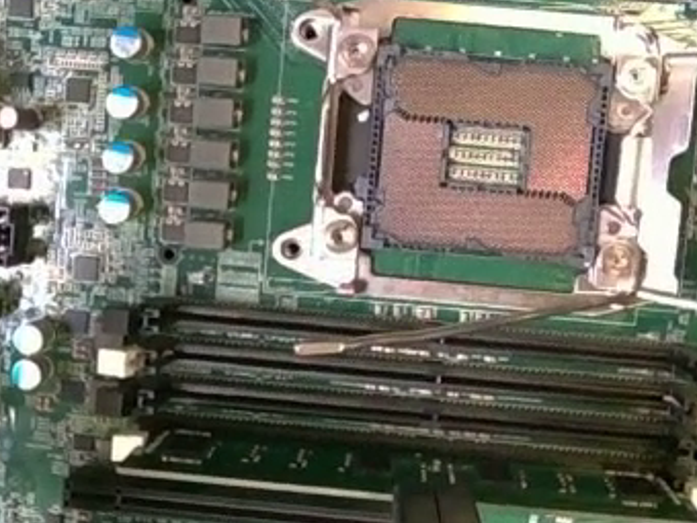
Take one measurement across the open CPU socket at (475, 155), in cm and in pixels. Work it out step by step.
Real size ≈ 8.5 cm
Endpoints: (321, 142), (666, 171)
Size in the image = √((666 − 321)² + (171 − 142)²) = 346 px
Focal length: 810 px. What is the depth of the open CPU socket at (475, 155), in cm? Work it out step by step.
Depth = focal length × real size / size in the image = 810 × 8.5 / 346 = 19.9 cm
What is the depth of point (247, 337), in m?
0.21
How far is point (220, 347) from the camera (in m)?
0.21
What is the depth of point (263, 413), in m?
0.21
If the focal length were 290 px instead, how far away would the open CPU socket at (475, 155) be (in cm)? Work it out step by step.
Depth = focal length × real size / size in the image = 290 × 8.5 / 346 = 7.1 cm
